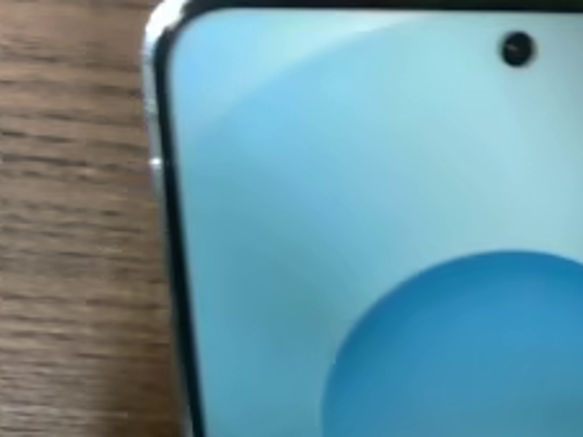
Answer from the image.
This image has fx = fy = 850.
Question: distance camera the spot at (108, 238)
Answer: I'd estimate 9.9cm.

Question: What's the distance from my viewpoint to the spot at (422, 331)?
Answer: The spot at (422, 331) sits about 8.8cm away.

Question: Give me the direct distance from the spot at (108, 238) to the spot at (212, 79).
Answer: About 2.5cm apart.

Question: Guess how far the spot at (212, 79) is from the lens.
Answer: Somewhere near 8.3cm.

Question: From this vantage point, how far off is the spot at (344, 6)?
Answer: 8.0cm from the camera.

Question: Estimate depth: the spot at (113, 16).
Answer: 9.2cm or so.

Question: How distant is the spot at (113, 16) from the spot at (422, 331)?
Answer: It's about 4.4cm.

